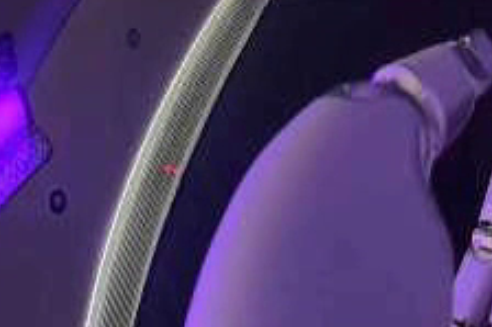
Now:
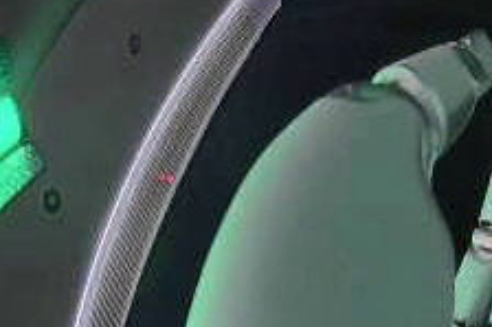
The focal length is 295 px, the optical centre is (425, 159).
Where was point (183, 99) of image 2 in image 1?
[183, 90]
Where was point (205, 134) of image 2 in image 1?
[207, 123]
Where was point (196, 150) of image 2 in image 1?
[198, 139]
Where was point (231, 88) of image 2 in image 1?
[231, 75]
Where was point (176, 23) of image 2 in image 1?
[173, 14]
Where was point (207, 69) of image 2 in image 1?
[206, 58]
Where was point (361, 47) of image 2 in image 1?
[359, 23]
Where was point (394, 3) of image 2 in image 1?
out of view
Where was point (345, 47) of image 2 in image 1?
[344, 24]
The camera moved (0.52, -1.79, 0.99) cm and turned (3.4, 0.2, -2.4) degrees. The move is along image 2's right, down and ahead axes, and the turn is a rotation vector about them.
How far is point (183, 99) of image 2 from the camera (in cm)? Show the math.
Same point in image 1: (183, 90)
Lens distortion: too large to triangulate
Estimated depth ≈ 115.9 cm
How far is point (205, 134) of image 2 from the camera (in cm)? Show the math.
Same point in image 1: (207, 123)
Lens distortion: too large to triangulate
Estimated depth ≈ 126.1 cm
